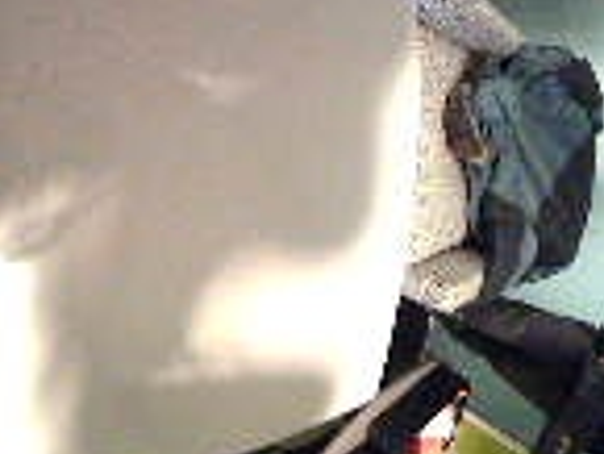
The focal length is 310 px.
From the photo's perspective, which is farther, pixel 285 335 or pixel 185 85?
pixel 285 335

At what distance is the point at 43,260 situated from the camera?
0.112 m

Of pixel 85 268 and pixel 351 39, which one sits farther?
pixel 351 39

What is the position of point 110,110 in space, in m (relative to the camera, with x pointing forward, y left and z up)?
(0.122, 0.086, 0.057)

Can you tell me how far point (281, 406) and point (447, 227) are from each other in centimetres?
86.9

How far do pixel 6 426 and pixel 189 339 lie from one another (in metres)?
0.128

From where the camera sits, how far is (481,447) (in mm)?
1497

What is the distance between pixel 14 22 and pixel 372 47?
22.1cm

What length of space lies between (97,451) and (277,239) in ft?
0.600

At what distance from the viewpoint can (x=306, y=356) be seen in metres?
0.227

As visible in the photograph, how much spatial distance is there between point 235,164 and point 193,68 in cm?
5.5

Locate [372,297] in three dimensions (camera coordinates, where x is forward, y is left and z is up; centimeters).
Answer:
(26.0, -6.1, -5.8)

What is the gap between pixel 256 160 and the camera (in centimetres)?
17.3

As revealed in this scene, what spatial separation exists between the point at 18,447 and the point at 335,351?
0.790 ft

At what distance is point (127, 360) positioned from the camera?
14.5 cm

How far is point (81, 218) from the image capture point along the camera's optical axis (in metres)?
0.122

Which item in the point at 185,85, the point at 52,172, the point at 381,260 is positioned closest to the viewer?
the point at 52,172

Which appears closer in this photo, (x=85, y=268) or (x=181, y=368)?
(x=85, y=268)

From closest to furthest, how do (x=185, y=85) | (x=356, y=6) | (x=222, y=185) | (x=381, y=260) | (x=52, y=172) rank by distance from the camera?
(x=52, y=172) → (x=185, y=85) → (x=222, y=185) → (x=356, y=6) → (x=381, y=260)

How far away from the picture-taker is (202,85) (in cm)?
14.7

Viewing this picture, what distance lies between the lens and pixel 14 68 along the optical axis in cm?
9.1

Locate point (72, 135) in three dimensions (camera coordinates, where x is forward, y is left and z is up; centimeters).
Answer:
(11.3, 10.1, 4.4)

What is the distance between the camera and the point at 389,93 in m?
0.230
